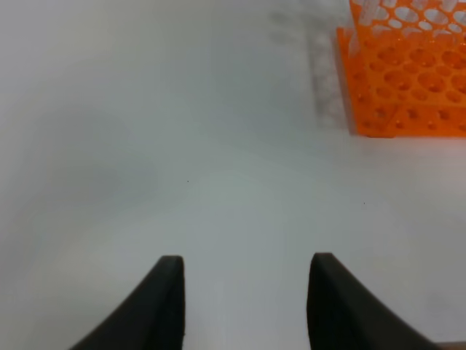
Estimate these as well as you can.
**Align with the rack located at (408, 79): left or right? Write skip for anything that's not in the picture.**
right

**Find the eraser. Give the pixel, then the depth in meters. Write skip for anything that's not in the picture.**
skip

